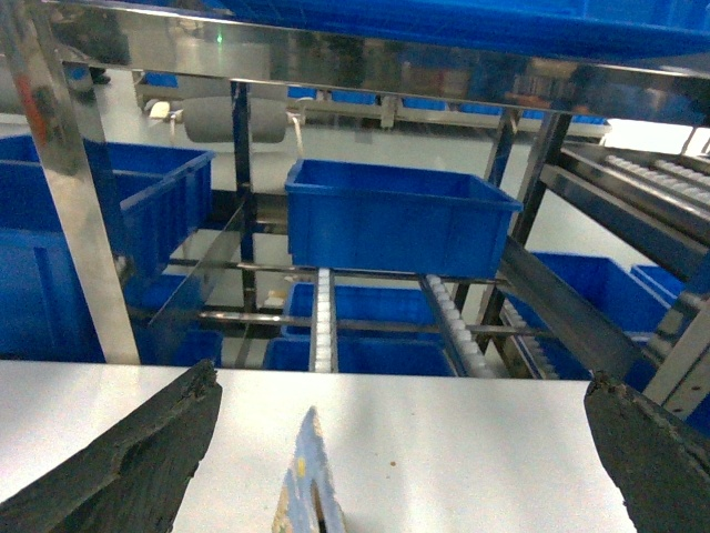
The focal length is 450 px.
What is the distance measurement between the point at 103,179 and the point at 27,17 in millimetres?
128

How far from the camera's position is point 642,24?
306 millimetres

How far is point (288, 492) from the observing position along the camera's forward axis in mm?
311

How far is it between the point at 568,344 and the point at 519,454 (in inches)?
14.52

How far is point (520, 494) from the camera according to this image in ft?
1.35

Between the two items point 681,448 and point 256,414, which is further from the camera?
point 256,414

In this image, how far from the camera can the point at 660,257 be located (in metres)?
0.70

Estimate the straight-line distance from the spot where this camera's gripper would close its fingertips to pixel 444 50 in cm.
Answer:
28.6

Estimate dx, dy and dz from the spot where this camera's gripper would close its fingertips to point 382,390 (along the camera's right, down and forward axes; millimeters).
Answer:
(11, 107, 396)

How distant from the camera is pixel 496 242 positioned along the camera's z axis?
36.14 inches

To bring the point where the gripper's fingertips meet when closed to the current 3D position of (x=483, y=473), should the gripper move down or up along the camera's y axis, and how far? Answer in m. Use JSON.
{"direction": "down", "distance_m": 0.169}

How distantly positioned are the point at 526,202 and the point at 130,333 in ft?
3.15

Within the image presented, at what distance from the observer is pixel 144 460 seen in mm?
71

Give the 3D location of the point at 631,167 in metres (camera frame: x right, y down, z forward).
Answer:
(0.682, -0.274, 1.123)

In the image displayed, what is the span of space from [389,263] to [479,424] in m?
0.49

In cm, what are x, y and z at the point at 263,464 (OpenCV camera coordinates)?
(-9.4, 17.8, 41.2)

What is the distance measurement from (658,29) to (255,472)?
47.6cm

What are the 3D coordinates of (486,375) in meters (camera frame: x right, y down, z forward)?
(0.172, 0.142, 0.621)

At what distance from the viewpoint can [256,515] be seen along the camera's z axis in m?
0.37

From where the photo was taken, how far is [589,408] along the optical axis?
0.10 m

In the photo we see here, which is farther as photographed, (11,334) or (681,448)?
(11,334)

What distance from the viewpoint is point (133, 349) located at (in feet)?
1.58

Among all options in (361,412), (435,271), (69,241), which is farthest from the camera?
(435,271)

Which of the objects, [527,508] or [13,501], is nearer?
[13,501]

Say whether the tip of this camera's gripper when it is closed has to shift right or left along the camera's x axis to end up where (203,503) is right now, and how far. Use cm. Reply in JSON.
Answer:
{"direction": "left", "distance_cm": 14.6}

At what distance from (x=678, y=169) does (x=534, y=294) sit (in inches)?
24.42

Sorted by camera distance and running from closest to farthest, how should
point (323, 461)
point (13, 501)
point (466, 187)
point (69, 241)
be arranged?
1. point (13, 501)
2. point (323, 461)
3. point (69, 241)
4. point (466, 187)
